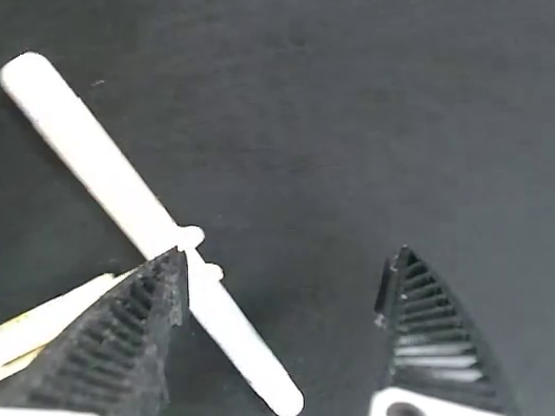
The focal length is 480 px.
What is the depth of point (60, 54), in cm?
14.1
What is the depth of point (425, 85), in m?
0.18
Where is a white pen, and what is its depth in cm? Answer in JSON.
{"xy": [128, 207], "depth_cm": 15.0}
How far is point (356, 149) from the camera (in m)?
0.18
